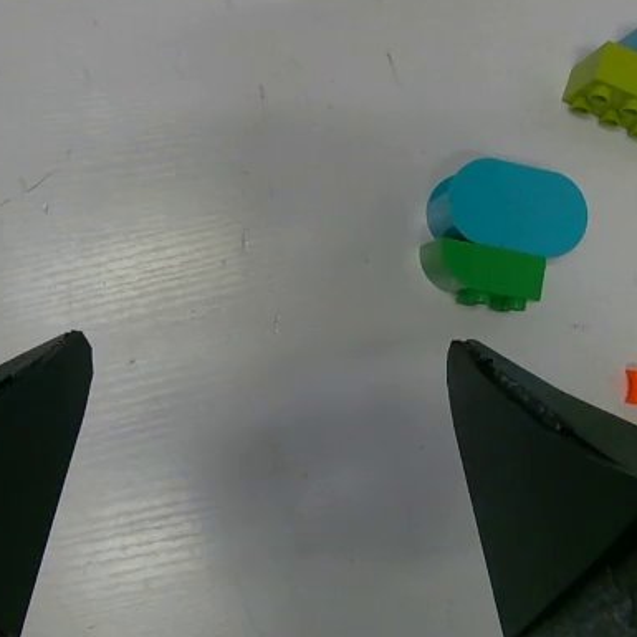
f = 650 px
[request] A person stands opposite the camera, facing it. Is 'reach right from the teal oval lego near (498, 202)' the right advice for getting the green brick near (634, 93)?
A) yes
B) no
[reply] B
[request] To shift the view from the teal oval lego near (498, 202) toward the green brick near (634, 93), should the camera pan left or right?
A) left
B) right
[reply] B
